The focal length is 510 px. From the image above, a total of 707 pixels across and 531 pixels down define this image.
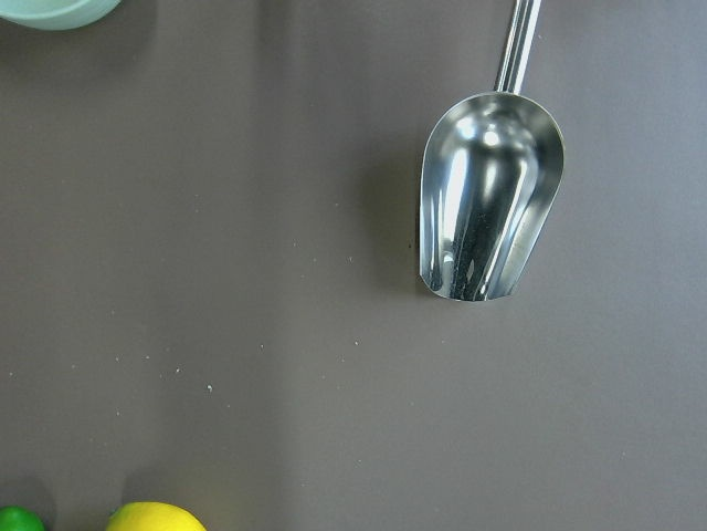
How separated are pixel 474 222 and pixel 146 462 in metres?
0.299

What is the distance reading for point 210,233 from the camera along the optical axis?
384mm

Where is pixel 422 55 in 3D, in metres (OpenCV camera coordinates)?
(0.052, -0.160, 0.393)

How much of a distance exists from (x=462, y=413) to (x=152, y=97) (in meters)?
0.333

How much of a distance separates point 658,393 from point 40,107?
0.516 m

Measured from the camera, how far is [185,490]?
14.85 inches

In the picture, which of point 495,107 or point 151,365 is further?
point 151,365

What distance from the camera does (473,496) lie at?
382 mm

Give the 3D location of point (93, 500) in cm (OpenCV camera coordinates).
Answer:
(-19.3, 17.4, 37.5)

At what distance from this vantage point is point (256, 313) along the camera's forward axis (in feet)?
1.256

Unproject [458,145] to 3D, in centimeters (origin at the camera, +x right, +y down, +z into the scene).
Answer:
(7.3, -8.3, 36.0)

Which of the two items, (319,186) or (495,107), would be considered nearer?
(495,107)

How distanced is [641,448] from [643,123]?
0.248 meters

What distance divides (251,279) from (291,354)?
0.064 m

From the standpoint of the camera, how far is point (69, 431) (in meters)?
0.377

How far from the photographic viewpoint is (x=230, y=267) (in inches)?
15.11

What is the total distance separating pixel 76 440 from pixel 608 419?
0.398 meters

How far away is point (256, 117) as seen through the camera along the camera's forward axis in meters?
0.388

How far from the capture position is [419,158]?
39.0 centimetres

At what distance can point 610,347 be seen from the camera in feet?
1.272
